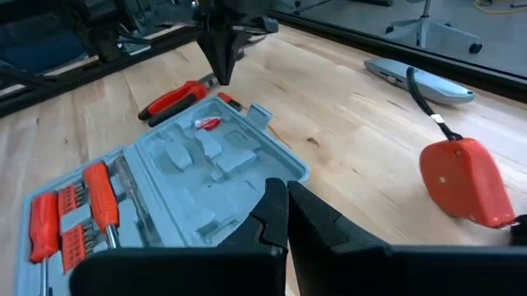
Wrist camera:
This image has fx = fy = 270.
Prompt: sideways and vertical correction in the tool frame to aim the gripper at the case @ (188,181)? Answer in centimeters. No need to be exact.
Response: Left by 9 centimeters and down by 8 centimeters.

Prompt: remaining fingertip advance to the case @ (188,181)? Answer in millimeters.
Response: Approximately 159 millimeters.

